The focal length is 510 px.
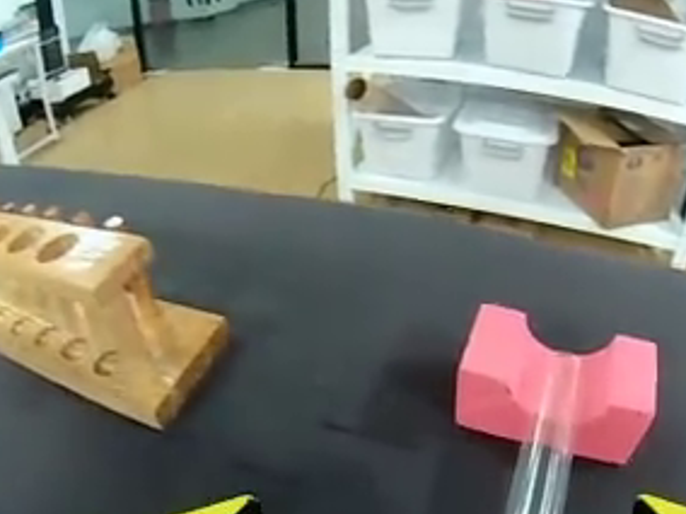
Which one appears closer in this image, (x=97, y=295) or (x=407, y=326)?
(x=97, y=295)

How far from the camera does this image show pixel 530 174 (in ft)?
4.73

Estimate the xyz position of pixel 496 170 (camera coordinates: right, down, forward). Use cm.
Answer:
(45.0, -26.9, 147.8)

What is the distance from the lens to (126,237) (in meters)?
0.20

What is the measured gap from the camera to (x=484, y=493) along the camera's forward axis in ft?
0.61

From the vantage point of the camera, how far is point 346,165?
5.631 feet

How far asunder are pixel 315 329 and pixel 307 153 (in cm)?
214.6

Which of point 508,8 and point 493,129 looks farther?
point 493,129

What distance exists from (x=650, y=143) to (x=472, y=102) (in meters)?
0.59

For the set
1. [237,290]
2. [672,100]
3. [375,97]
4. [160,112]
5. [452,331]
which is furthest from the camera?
[160,112]

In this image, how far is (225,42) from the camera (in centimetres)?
366.8

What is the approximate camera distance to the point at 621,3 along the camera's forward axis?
120.8cm

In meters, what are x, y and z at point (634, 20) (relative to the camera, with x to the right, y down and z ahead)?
(0.678, -0.628, 1.034)

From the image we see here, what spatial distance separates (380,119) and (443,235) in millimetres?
1288

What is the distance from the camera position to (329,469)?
203 millimetres

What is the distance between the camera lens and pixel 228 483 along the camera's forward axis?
20.0 centimetres

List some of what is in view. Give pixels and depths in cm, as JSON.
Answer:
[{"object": "rack", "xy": [64, 312], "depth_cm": 26.1}, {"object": "black table", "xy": [303, 440], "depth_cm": 21.6}, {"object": "pink foam block", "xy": [617, 404], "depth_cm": 16.6}]

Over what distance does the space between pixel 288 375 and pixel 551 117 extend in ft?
4.91
